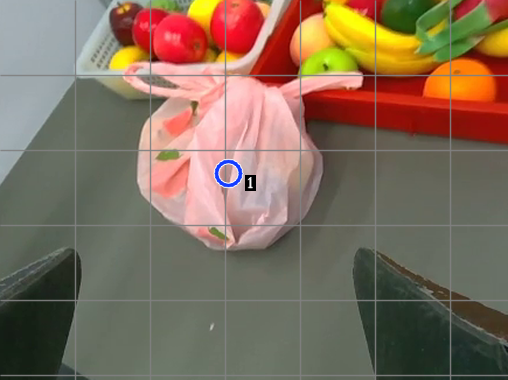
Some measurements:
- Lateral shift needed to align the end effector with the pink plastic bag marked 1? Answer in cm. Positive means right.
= 0.5
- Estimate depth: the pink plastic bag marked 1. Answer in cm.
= 50.3
